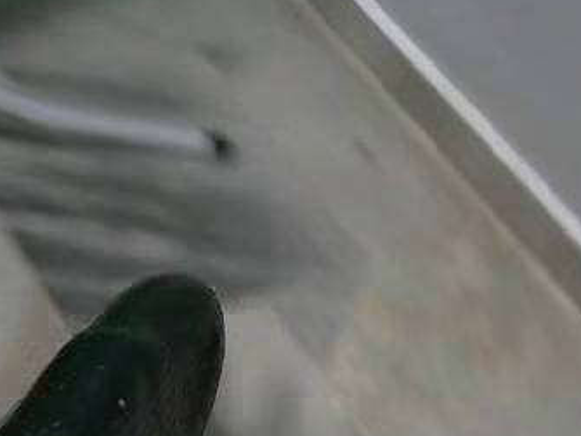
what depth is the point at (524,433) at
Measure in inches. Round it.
28 in
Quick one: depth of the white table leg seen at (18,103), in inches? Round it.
31 in
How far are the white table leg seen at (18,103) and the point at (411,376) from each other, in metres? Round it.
0.51 m
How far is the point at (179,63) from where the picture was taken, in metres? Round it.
0.98 m
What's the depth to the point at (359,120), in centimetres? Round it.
93 cm
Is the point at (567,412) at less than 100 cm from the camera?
yes
